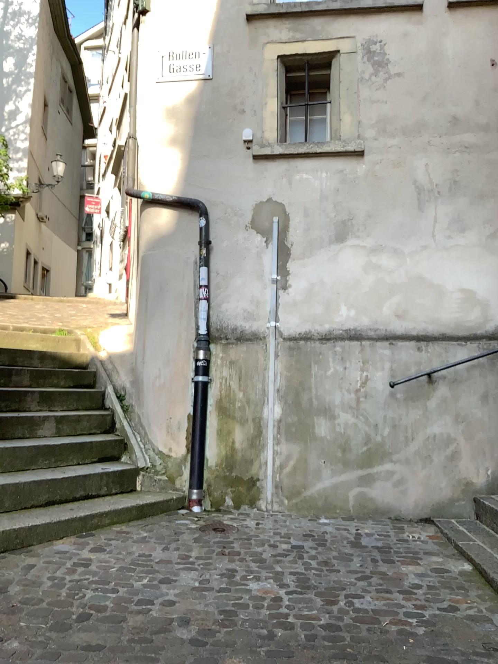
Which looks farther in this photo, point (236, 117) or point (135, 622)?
point (236, 117)

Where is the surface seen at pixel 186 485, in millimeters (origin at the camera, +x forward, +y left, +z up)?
(4176, 474, -1161)

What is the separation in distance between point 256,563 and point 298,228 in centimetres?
262

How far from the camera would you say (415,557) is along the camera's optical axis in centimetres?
310

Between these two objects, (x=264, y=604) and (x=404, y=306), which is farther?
(x=404, y=306)

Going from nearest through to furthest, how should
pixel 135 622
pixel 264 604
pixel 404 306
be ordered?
pixel 135 622, pixel 264 604, pixel 404 306

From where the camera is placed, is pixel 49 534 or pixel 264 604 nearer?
pixel 264 604

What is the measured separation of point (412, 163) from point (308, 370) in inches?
74.2

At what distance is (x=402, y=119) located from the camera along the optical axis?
4.54 metres

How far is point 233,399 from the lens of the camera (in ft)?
14.1

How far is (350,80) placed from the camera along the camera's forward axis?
15.2 ft

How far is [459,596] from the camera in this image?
261 centimetres

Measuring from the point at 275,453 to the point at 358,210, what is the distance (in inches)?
80.7

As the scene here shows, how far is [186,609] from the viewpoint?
2.44 m

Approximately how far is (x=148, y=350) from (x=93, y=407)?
2.51 feet

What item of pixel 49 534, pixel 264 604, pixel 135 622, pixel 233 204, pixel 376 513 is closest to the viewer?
pixel 135 622

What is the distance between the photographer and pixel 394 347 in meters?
4.25

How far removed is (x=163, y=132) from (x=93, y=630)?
12.8ft

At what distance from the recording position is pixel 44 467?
394cm

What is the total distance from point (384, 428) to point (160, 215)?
8.32 ft

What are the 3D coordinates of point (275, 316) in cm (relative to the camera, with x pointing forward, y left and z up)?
(442, -20, 11)

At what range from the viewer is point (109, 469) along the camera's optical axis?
13.3 feet

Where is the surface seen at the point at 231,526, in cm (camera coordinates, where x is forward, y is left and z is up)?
(360, 12, -127)
